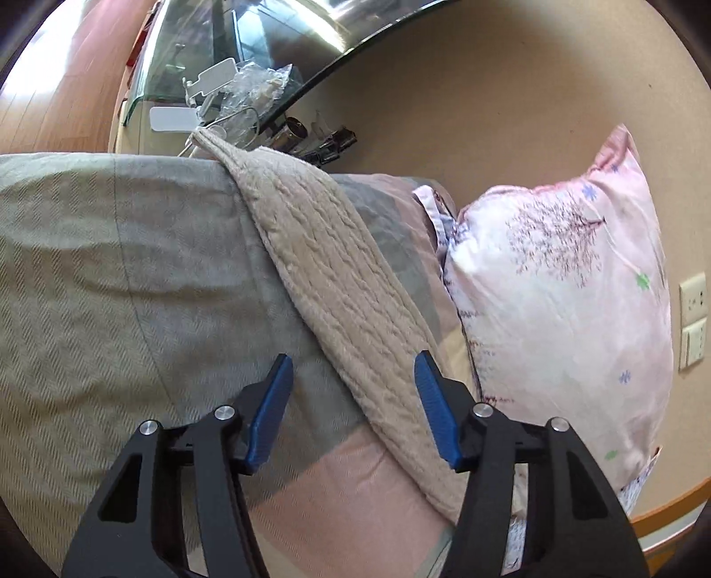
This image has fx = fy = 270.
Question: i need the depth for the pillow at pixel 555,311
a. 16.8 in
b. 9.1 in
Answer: b.

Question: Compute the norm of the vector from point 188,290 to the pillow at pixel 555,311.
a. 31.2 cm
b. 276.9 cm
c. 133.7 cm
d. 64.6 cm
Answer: a.

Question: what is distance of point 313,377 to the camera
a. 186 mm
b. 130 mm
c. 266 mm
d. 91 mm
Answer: b.

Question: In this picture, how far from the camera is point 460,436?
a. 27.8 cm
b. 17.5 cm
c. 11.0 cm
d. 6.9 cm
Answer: d.

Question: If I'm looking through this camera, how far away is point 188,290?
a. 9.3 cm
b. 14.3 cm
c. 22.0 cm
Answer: a.

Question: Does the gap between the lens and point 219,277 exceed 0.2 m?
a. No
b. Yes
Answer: a.

